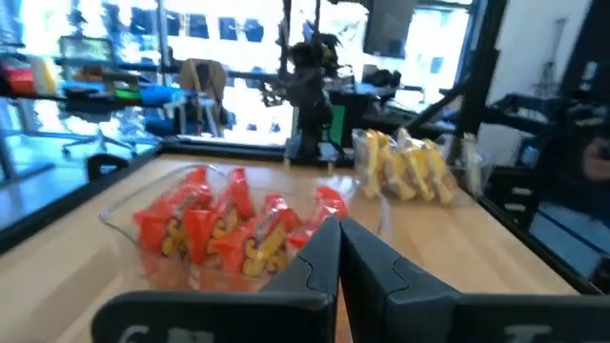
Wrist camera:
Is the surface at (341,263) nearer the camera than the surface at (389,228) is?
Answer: Yes
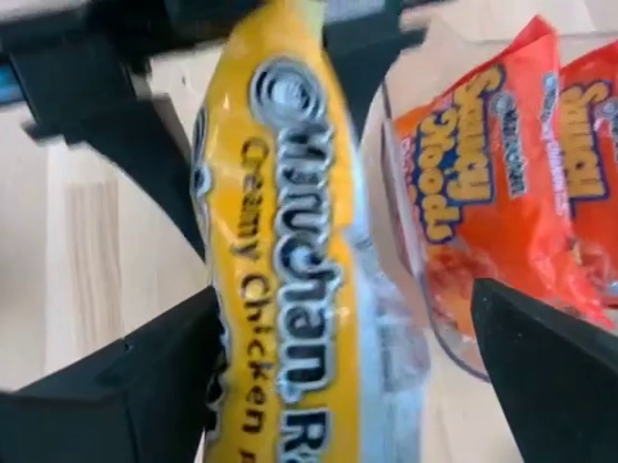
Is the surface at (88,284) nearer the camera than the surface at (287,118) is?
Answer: No
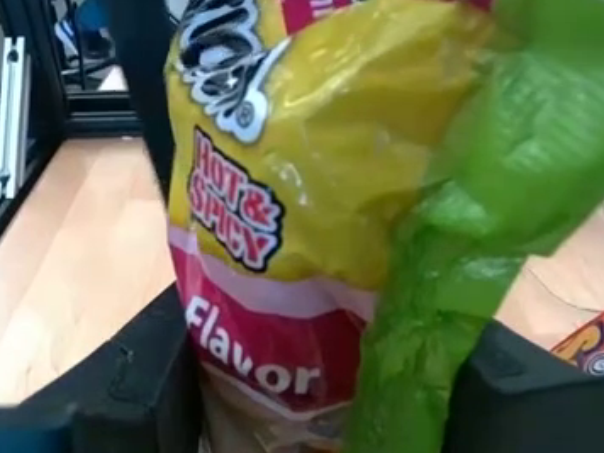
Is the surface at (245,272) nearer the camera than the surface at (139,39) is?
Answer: Yes
